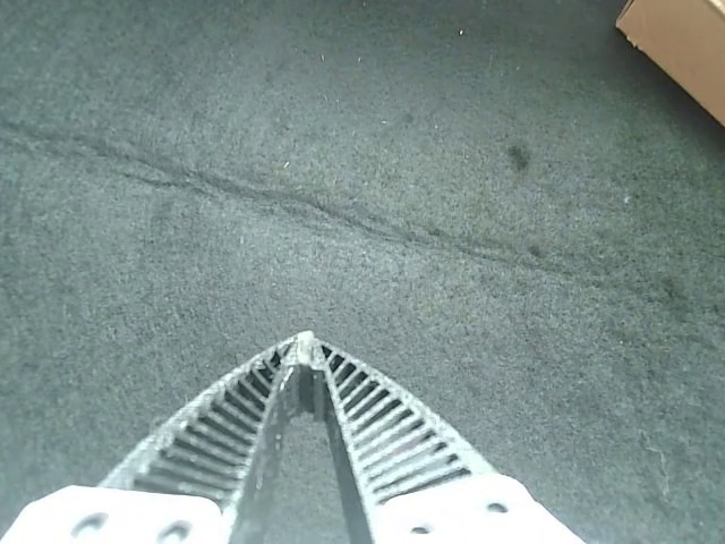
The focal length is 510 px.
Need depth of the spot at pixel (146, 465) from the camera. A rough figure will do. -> Its depth is about 0.08 metres.
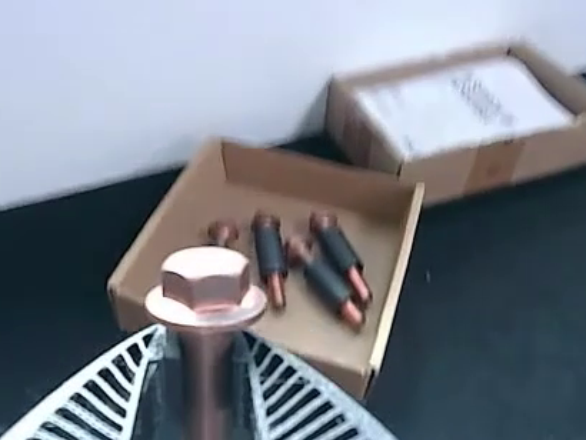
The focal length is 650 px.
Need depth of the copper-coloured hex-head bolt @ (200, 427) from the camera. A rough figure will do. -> Its depth is about 0.13 metres.
